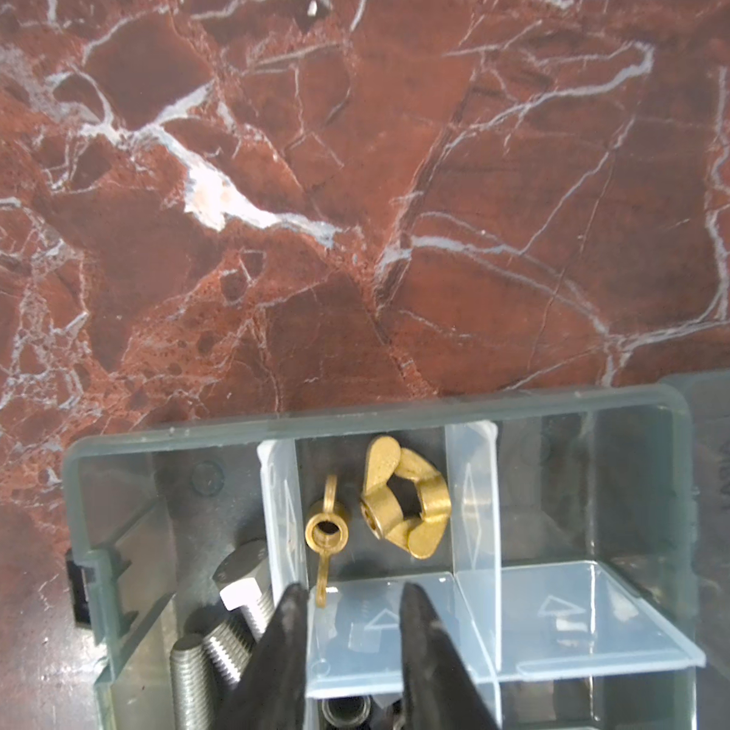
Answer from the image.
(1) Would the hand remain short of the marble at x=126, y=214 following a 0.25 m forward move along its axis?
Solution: No
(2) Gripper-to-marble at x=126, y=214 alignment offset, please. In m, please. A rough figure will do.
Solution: Left 0.09 m and up 0.06 m
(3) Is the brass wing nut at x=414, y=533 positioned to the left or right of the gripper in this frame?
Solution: Right
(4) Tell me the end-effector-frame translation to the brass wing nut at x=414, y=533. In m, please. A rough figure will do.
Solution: Right 0.02 m, down 0.04 m and forward 0.06 m
